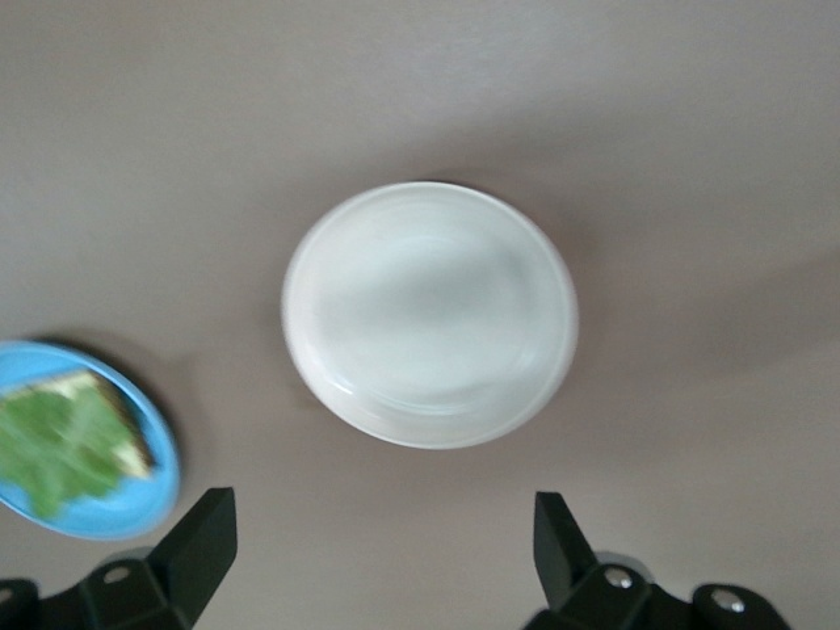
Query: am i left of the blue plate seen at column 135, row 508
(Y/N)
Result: N
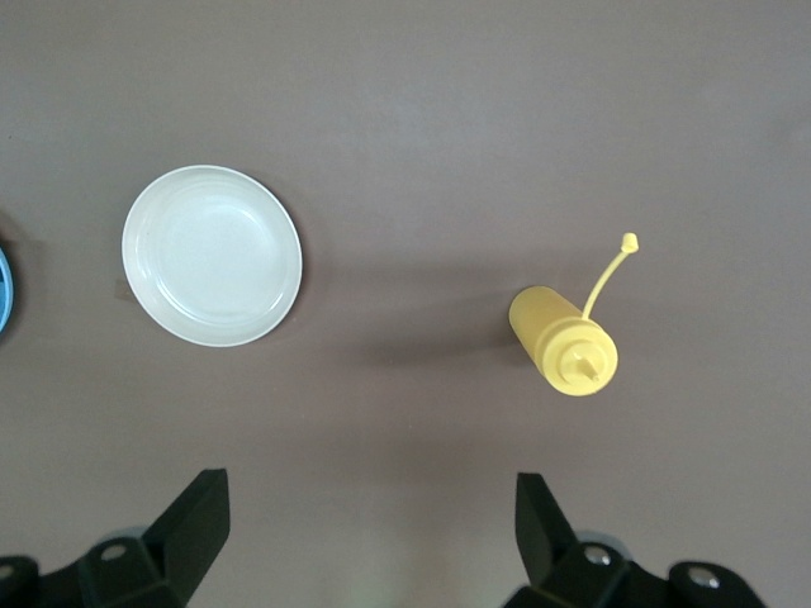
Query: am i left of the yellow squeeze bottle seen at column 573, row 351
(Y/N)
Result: Y
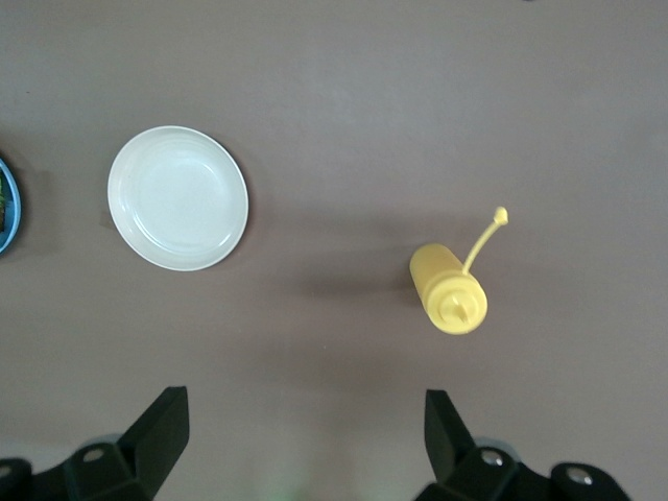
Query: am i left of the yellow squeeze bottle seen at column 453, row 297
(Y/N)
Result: Y
